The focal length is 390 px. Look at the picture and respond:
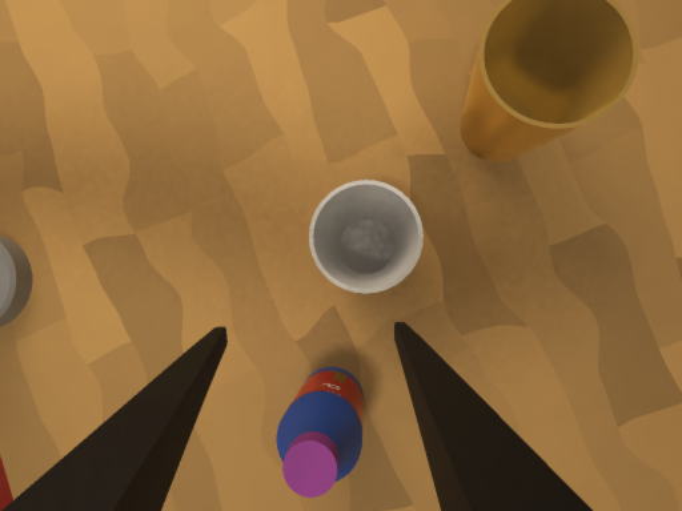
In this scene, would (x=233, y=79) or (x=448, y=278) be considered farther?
(x=233, y=79)

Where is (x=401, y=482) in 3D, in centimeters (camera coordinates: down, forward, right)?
(19.2, 33.2, 5.1)

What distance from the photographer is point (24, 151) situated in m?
0.377

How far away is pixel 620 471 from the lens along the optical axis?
0.320 meters

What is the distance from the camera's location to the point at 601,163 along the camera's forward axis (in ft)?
1.106

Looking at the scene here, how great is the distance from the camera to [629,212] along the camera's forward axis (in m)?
0.333

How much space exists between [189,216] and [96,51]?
188 mm

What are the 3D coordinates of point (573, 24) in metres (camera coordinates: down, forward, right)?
(-0.152, 0.259, 0.153)

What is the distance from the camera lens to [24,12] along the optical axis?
38.6 centimetres

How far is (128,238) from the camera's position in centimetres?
36.3

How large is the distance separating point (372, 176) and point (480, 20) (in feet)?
0.559

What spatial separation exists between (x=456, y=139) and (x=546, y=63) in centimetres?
8.5

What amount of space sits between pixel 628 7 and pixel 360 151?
0.265m

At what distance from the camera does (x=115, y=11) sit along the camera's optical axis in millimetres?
379

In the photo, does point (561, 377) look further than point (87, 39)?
No

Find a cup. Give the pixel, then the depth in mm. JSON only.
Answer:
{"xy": [365, 236], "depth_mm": 344}

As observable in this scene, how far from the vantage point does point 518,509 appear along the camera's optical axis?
2.19 inches

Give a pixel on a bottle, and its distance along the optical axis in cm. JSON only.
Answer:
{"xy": [321, 431], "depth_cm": 23.1}

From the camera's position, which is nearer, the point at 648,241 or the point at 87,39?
the point at 648,241
